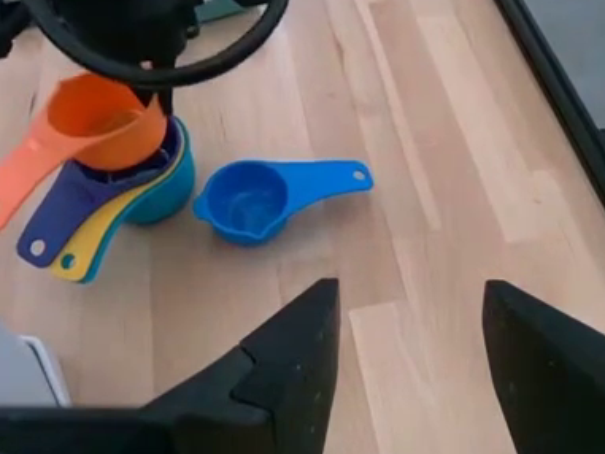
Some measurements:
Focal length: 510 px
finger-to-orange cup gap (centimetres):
27.5
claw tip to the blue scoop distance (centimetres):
32.7
